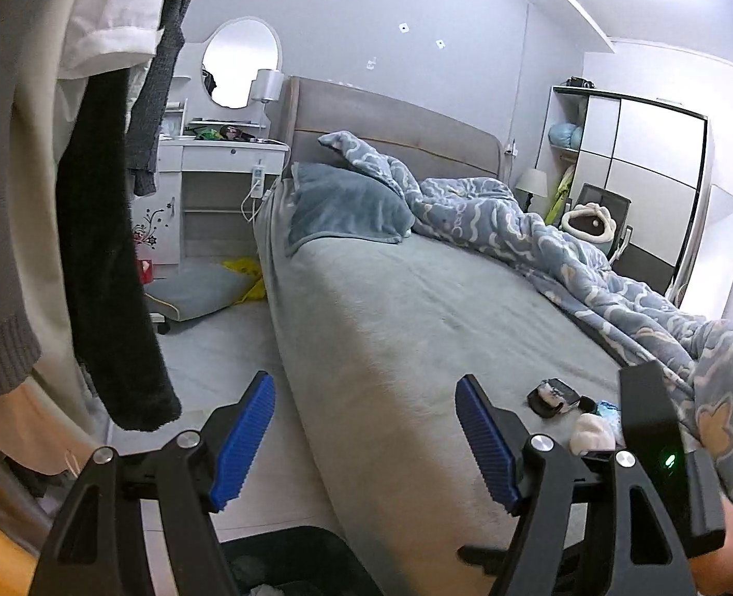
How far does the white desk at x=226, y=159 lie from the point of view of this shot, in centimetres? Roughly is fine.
122 cm

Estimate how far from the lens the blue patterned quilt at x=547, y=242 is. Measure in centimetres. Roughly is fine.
82 cm

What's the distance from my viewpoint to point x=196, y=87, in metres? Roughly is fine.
1.19 m

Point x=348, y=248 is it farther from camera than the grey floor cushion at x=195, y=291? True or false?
false

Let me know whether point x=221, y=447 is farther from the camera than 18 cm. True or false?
false

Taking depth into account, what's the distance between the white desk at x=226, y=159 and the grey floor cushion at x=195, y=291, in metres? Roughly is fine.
0.60 m

